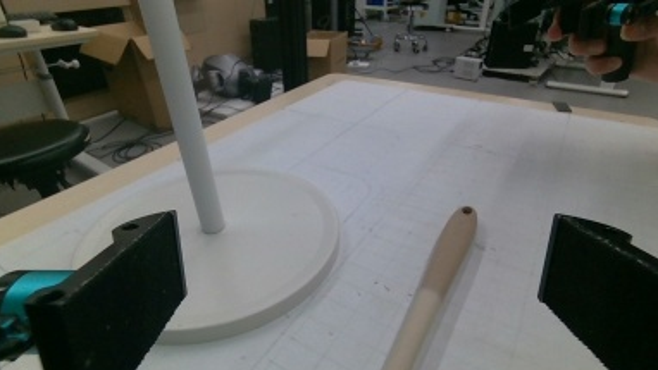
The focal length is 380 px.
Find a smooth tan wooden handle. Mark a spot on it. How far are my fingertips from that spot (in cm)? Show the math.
Where the fingertips would meet: pixel (355, 231), depth ≈ 11.4 cm
Smooth tan wooden handle: pixel (452, 246), depth ≈ 28.0 cm
Forward = object depth - fingertip depth = 28.0 - 11.4 = 16.6 cm
Right of the fingertips ≈ 8.6 cm
Down from the fingertips ≈ 2.3 cm
Straight-line distance = √(forward² + right² + down²) = √(16.6² + 8.6² + 2.3²) = 18.8 cm
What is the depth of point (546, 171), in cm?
40.8
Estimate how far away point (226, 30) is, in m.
2.813
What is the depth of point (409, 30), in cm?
387.1
